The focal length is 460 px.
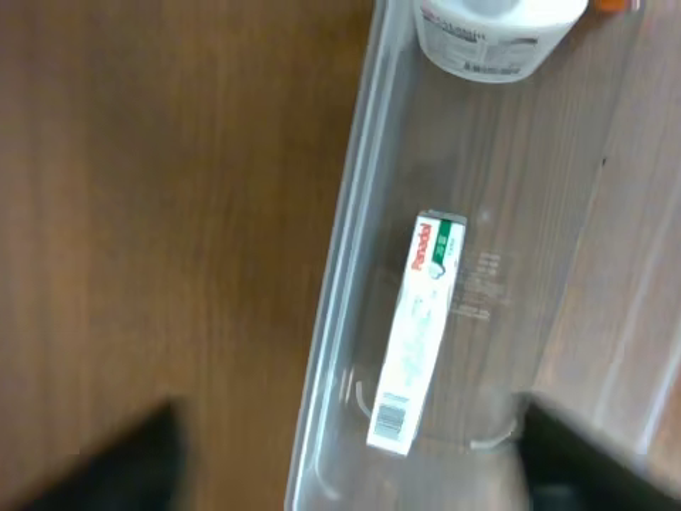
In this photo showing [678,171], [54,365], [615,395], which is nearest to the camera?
[678,171]

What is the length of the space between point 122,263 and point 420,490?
0.247m

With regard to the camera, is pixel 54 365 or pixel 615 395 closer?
pixel 615 395

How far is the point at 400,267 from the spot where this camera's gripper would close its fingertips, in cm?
18.5

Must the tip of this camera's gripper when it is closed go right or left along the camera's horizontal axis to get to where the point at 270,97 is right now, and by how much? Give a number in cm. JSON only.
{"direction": "left", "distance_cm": 4.3}

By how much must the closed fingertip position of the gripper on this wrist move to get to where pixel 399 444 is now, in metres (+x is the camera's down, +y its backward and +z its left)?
(0.063, -0.140, -0.028)

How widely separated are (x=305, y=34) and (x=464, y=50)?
0.109m

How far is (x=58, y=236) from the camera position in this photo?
314mm

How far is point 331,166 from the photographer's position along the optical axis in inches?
10.75

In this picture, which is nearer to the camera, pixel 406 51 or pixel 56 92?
pixel 406 51

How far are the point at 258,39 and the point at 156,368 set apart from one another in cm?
22.3

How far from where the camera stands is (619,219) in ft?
0.815

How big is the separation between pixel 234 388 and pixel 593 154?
0.858ft

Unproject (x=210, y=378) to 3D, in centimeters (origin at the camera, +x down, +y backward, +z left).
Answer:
(8.3, -31.2, 8.7)

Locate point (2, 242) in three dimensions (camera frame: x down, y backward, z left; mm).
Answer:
(-9, -323, 234)

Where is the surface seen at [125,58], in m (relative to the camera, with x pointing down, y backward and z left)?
(-0.121, -0.285, 0.132)

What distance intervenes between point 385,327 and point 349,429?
2.93 inches

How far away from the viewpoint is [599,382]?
0.871ft

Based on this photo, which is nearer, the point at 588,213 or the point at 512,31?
the point at 512,31

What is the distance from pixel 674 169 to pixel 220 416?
313 mm

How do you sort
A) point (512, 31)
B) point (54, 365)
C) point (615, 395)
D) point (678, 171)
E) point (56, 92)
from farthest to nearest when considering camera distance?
point (54, 365) → point (56, 92) → point (615, 395) → point (678, 171) → point (512, 31)

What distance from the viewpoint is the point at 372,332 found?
0.937ft

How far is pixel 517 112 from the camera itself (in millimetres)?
249

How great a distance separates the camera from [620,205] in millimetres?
247

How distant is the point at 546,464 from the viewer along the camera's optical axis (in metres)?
0.073

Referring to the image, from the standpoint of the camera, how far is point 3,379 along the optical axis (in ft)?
1.124

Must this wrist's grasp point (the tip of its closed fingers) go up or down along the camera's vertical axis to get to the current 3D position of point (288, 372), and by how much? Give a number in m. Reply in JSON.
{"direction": "down", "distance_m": 0.042}
